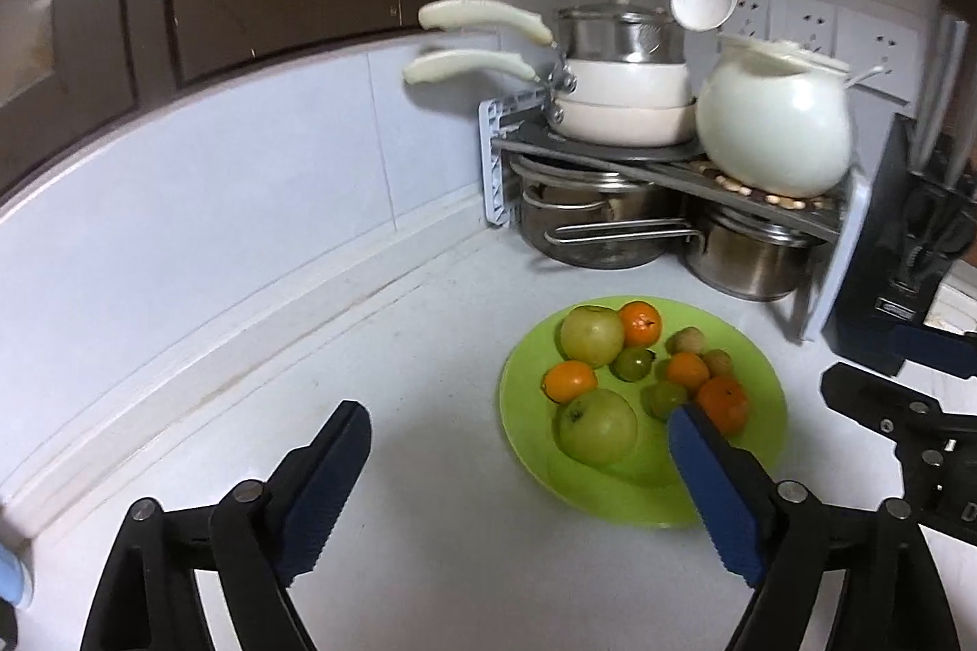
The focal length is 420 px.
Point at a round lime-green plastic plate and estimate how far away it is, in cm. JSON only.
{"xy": [762, 375], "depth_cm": 30.0}
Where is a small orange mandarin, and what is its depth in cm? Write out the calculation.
Location: (570, 380)
Edge pixels: (544, 393), (591, 368)
Apparent span = √((591 − 544)² + (393 − 368)²) = 53 px
Physical span ≈ 3.9 cm
Depth = focal length × physical span ÷ apparent span = 420 × 3.9 ÷ 53 = 30.9 cm
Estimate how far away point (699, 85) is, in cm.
45.5
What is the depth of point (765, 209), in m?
0.30
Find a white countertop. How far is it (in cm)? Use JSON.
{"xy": [423, 579], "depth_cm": 20.4}
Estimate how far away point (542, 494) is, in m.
0.25
